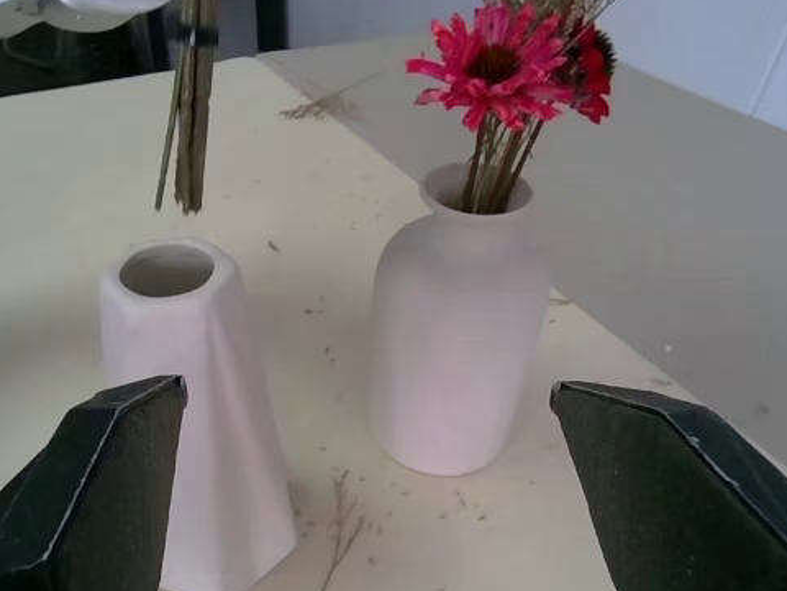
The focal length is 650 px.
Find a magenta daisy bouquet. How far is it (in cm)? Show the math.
Pixel: (532, 59)
Opposite edges: (435, 38), (609, 90)
Apparent size = sqrt((609 - 435)^2 + (90 - 38)^2) = 182 px
Physical size: about 6.5 cm
Distance from the camera = focal length * physical size / apparent size = 650 * 6.5 / 182 = 23.2 cm
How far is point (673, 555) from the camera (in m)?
0.073
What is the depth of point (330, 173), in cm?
57.3
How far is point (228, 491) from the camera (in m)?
0.236
